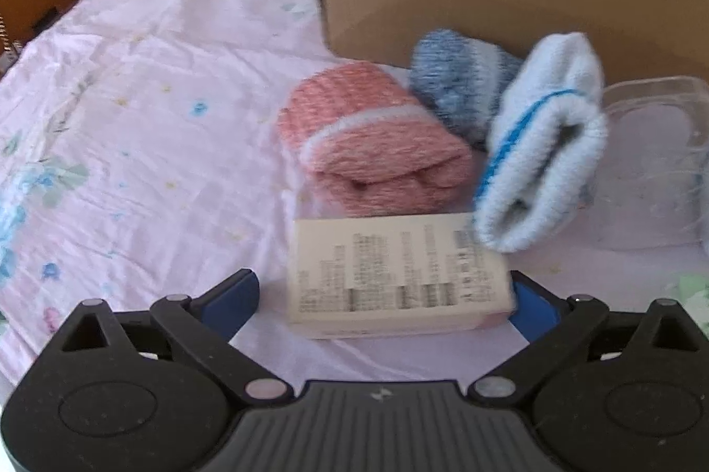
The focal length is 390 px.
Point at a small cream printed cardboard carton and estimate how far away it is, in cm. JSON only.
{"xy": [398, 275], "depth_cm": 13.1}
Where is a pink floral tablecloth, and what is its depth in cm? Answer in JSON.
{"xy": [124, 92], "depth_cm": 21.8}
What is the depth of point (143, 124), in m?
0.202
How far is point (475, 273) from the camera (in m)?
0.131
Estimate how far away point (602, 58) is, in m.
0.170
